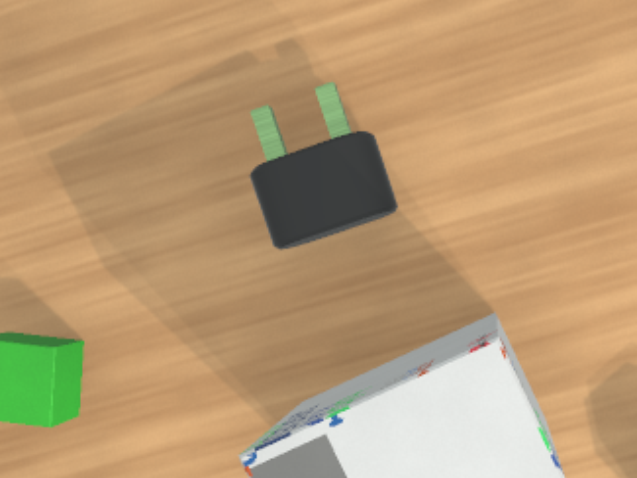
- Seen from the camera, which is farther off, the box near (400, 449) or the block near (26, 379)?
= block
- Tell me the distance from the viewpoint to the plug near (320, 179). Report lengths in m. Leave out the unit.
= 0.225
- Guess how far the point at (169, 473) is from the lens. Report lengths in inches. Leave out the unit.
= 10.2
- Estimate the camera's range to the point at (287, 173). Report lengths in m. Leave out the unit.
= 0.228
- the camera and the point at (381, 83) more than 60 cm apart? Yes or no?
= No.
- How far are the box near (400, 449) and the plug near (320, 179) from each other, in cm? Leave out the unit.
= 8.8
